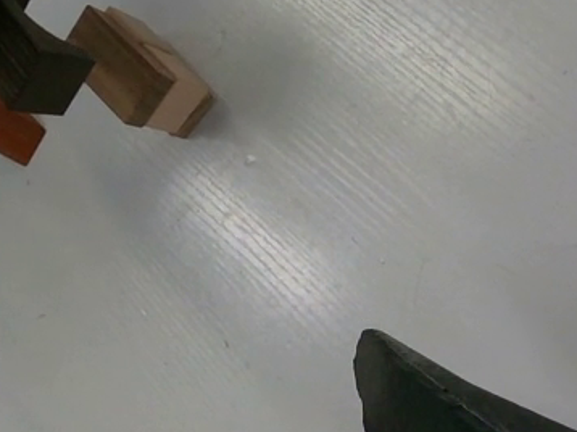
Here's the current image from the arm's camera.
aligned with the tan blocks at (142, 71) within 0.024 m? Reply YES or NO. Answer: NO.
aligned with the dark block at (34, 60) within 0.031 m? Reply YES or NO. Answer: NO.
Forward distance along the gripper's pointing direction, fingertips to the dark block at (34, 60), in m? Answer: 0.129 m.
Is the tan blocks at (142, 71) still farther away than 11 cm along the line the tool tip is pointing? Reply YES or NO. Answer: YES.
